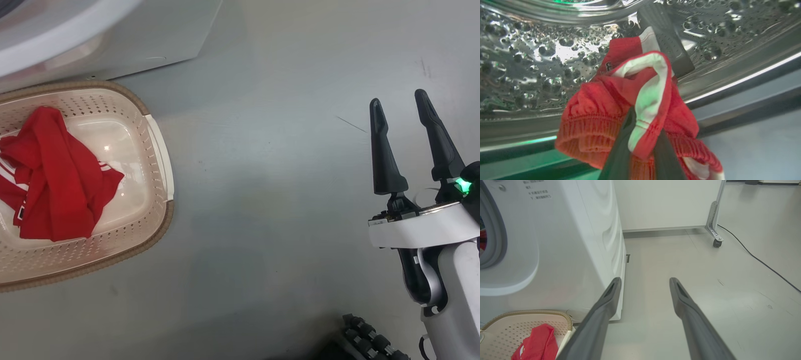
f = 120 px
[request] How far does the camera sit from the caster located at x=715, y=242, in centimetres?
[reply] around 72.6cm
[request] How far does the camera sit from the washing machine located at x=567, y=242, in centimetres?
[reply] around 20.5cm
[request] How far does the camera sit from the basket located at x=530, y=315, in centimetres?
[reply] around 33.8cm
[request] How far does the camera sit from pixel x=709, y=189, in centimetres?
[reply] around 66.0cm
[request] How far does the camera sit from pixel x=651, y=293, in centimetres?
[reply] around 52.0cm
